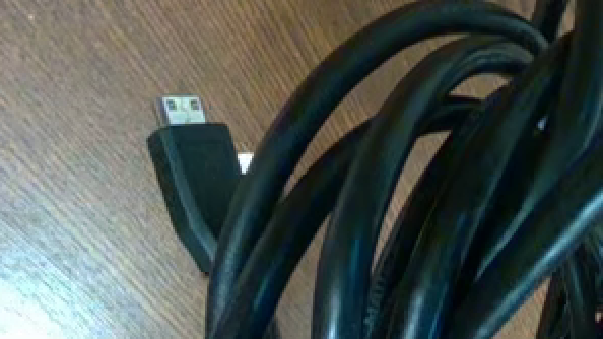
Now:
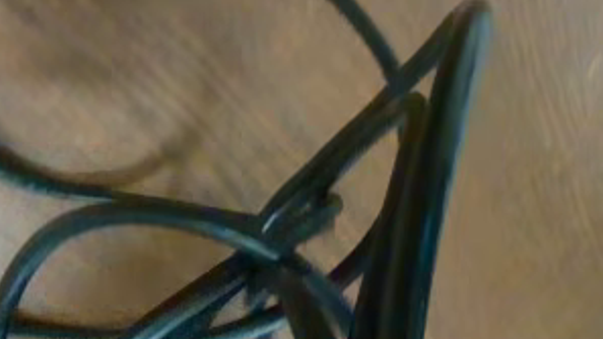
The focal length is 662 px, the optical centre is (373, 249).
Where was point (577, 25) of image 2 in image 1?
out of view
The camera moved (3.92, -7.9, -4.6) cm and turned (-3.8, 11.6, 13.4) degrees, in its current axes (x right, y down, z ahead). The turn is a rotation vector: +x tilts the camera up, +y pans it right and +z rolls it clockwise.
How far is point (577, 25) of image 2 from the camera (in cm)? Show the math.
Same point in image 1: out of view, so can't triangulate
Depth by eye ≈ 38.8 cm
